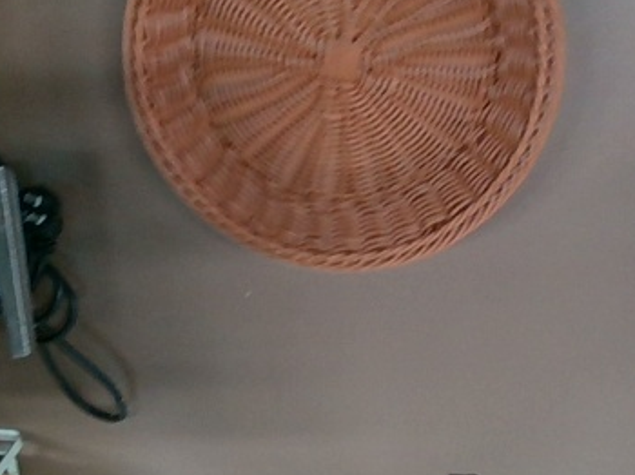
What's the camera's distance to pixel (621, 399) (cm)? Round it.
About 61 cm
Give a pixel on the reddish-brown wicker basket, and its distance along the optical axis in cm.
(343, 48), 50 cm
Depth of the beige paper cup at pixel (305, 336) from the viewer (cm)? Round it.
Beige paper cup not visible
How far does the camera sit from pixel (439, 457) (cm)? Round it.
About 65 cm
